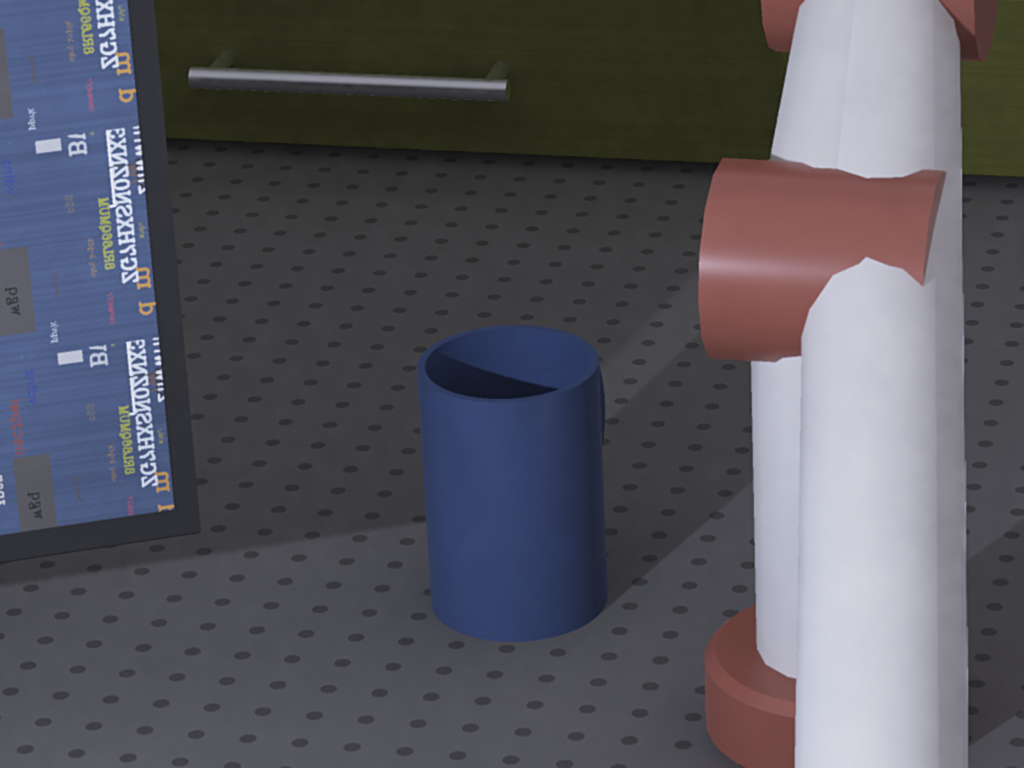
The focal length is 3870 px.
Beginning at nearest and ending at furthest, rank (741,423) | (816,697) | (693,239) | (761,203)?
(816,697), (761,203), (741,423), (693,239)

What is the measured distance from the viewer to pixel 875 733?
1.217 meters

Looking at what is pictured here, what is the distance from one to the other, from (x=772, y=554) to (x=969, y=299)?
41.8cm

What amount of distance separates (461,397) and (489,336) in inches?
2.42

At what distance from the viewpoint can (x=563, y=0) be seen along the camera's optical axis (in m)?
1.902

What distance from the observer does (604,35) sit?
6.250ft

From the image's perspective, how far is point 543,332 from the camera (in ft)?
4.991

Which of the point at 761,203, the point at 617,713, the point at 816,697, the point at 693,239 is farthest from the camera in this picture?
the point at 693,239

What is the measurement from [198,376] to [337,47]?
265mm

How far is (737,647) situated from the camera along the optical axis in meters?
1.425

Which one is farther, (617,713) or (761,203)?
(617,713)

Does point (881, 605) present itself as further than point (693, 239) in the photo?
No

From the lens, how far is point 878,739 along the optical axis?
1216mm

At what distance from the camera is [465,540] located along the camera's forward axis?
1495 mm

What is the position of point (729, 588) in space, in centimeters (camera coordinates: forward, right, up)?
(153.9, 8.6, -8.1)

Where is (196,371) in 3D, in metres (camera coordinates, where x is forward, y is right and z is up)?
(1.745, -0.142, 0.006)

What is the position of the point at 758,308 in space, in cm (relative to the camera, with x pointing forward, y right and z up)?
(133.2, 8.5, 2.6)

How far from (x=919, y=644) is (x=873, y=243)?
0.155 meters

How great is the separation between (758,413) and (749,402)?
31.8 cm

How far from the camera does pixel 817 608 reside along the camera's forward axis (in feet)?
4.119

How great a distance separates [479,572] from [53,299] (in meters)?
0.231

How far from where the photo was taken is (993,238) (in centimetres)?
184.0

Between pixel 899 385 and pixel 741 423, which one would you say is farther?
pixel 741 423
